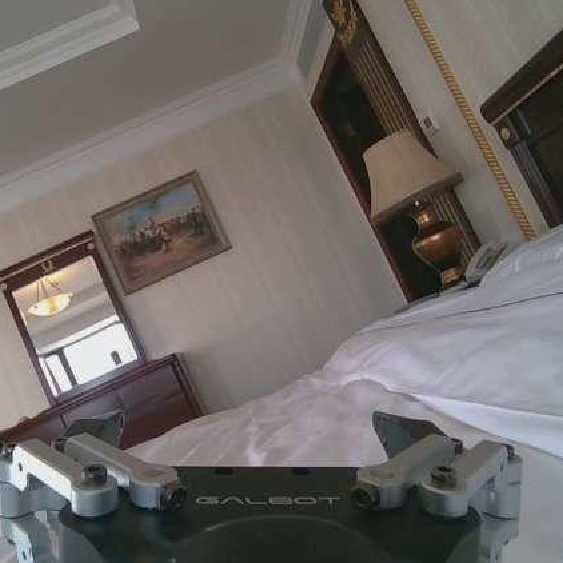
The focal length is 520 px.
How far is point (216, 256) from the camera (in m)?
3.603
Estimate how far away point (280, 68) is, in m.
3.722
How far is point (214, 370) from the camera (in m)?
3.530
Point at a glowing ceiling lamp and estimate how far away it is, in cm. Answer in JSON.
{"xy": [48, 304], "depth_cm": 352.3}
